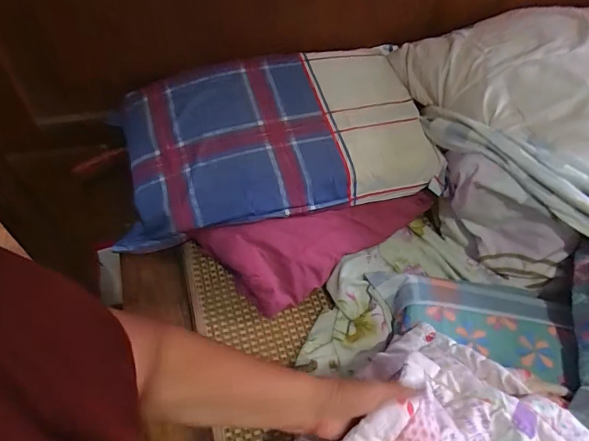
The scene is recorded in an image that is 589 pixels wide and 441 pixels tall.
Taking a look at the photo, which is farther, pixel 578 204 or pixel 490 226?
pixel 490 226

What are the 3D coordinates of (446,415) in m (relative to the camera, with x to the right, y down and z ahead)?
(0.176, 0.226, 0.463)

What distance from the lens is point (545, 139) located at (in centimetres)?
65.6

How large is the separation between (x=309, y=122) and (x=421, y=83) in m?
0.274

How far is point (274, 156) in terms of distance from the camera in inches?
28.97

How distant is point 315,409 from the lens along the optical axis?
41.6 centimetres

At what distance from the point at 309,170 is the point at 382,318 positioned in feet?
0.968

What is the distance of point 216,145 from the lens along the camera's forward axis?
2.451ft

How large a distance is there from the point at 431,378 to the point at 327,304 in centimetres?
25.3

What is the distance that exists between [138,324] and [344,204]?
47.4cm

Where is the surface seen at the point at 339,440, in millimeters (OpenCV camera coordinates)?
(48, 235, 429)

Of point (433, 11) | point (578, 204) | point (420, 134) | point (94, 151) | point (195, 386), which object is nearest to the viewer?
point (195, 386)

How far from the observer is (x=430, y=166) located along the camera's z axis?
0.782 m

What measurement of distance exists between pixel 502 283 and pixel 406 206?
0.731ft

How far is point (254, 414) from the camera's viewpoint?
1.293 feet

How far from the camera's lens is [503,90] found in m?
0.702

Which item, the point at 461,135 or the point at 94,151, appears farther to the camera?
the point at 94,151

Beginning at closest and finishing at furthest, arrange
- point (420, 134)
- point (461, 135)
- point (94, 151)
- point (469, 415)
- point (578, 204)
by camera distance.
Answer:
point (469, 415) → point (578, 204) → point (461, 135) → point (420, 134) → point (94, 151)

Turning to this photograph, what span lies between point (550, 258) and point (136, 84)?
0.873 metres

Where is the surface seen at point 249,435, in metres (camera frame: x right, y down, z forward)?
(-0.068, 0.324, 0.601)

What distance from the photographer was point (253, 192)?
715mm

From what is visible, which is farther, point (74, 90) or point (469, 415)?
point (74, 90)

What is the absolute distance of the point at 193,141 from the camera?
75.2cm
